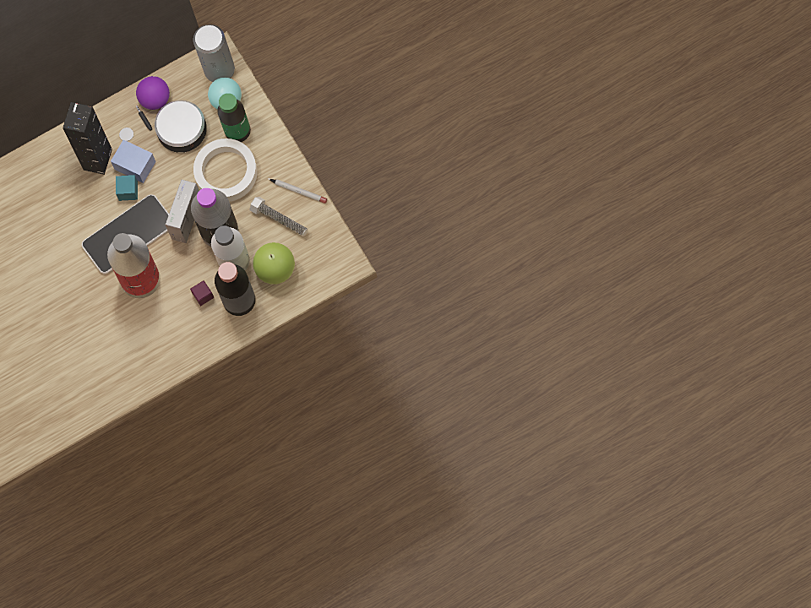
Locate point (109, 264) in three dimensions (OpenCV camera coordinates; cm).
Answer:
(-49.3, -6.5, 477.6)

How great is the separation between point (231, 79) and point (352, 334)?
780 millimetres

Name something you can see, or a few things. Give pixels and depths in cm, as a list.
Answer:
- bottle (233, 117): 474.8 cm
- block (133, 160): 480.1 cm

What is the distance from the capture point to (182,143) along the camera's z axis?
480.9 centimetres

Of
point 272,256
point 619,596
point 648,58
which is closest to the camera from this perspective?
point 272,256

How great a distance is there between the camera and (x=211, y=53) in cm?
475.5

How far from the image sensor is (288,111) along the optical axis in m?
5.604

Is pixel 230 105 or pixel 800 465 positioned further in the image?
pixel 800 465

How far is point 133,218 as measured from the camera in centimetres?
480.0

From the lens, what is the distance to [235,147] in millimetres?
4810

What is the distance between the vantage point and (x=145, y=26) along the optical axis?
17.594ft

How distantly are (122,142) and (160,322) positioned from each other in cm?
31.7

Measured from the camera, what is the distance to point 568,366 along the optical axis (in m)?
5.393

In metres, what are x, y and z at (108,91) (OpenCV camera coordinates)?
(-0.571, -0.408, 5.511)

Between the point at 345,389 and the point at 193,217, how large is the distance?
2.699 ft

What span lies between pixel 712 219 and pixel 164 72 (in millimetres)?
1174

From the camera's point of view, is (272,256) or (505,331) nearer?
(272,256)

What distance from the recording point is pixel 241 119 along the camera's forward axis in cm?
476.3
